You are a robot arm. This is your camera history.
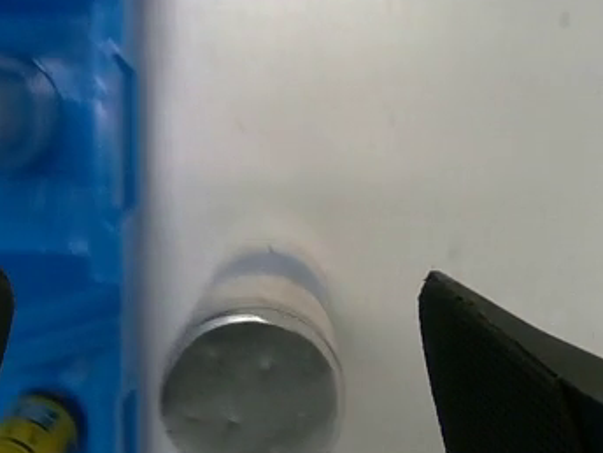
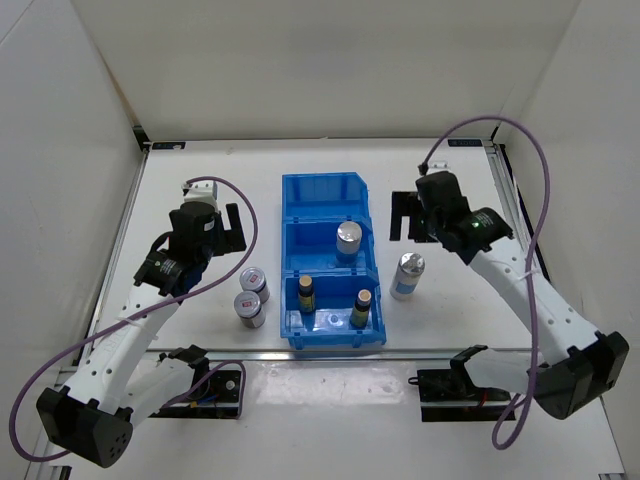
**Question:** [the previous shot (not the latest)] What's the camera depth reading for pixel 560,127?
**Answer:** 0.347 m

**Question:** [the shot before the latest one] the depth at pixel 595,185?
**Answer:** 0.351 m

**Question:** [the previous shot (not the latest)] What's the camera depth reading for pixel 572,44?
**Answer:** 0.342 m

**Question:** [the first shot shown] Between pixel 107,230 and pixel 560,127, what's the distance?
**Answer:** 0.223 m

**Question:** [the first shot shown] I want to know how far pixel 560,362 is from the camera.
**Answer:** 0.097 m

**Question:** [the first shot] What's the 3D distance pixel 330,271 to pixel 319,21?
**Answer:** 0.125 m

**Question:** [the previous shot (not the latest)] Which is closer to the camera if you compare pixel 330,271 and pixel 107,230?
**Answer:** pixel 107,230

